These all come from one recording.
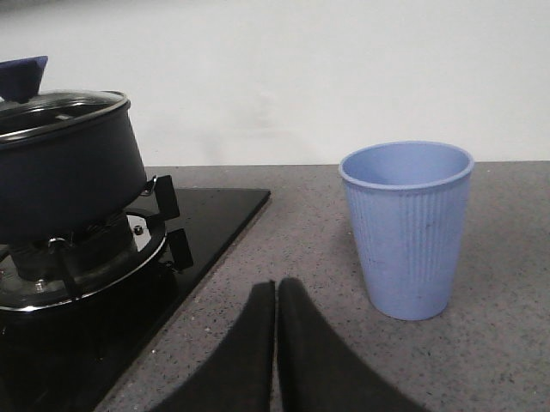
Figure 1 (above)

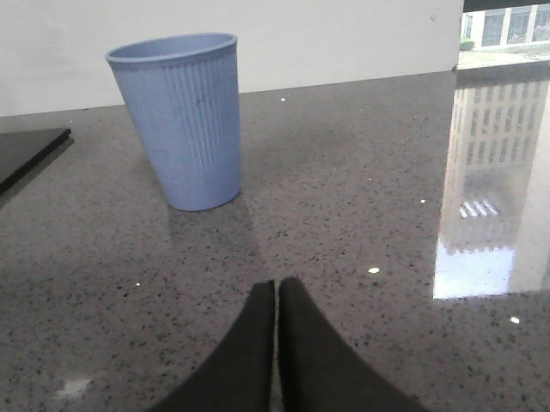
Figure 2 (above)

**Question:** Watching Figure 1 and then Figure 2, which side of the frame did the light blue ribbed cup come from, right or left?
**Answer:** right

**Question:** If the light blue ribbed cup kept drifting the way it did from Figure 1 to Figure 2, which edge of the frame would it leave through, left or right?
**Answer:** left

